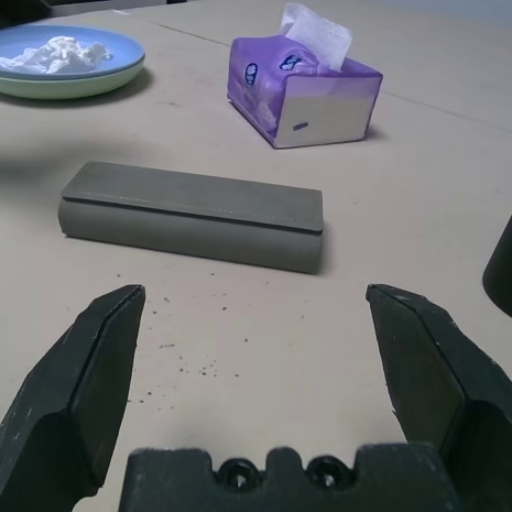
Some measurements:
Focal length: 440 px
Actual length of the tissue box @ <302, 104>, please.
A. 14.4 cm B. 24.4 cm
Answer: A
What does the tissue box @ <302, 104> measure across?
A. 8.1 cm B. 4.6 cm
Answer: A
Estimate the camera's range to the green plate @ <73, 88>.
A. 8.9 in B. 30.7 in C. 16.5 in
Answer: C
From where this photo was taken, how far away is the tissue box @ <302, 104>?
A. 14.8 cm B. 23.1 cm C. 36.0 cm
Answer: C
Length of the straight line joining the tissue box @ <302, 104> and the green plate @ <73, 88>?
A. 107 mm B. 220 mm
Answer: B
